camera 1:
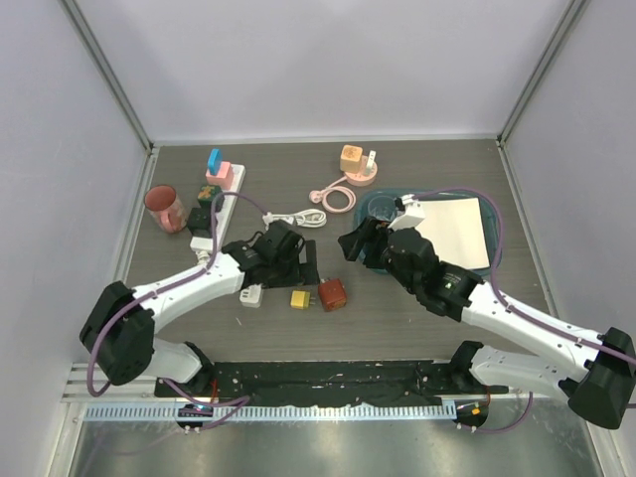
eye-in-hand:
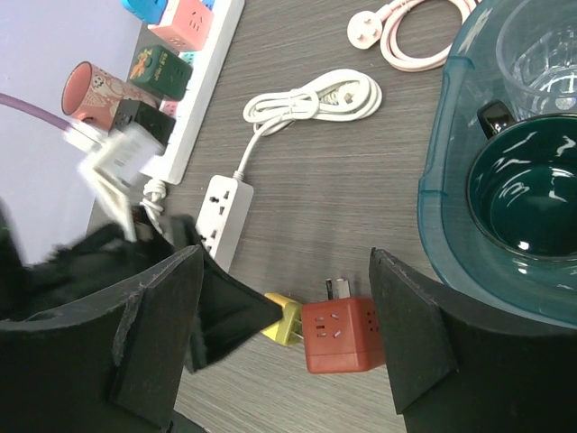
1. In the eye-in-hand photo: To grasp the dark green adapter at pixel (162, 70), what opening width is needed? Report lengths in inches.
It measures about 3.1 inches.
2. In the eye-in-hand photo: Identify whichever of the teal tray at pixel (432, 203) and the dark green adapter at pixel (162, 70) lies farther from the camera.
The dark green adapter is further away.
